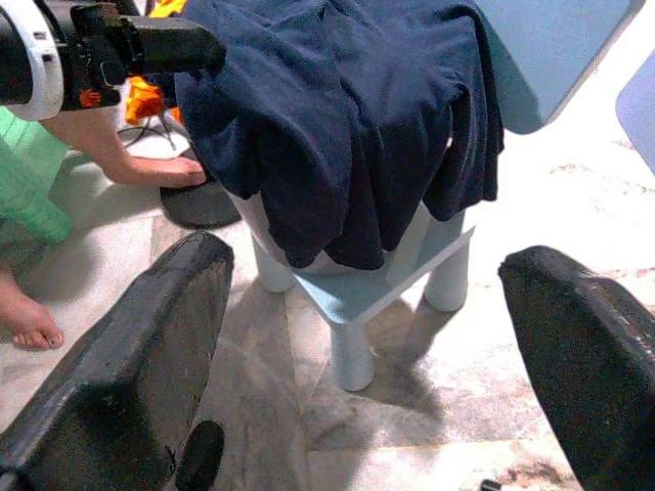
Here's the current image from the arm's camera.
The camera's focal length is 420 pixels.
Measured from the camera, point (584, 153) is 39in away.
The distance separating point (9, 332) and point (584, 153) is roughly 54in.
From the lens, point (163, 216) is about 40in away.
